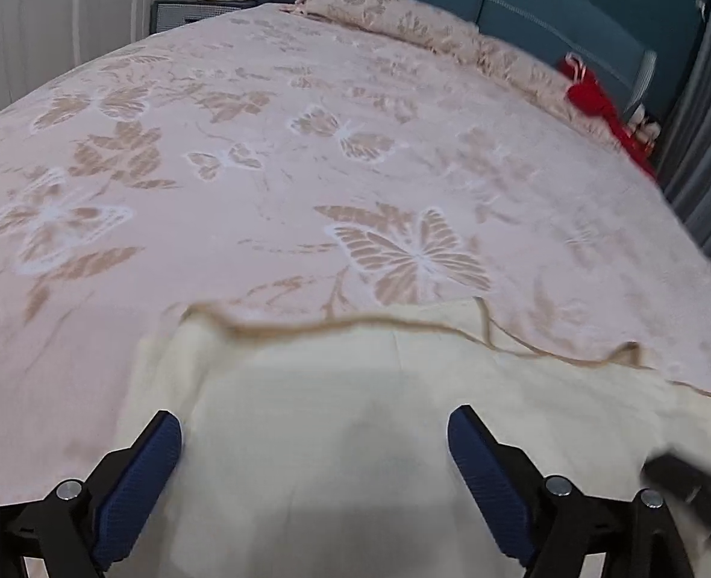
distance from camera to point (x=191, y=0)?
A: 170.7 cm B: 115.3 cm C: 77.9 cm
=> B
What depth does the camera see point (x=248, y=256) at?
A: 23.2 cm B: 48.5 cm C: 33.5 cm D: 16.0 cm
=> A
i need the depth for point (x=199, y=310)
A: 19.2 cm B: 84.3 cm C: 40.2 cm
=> A
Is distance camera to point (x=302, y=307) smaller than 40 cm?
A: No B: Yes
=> B
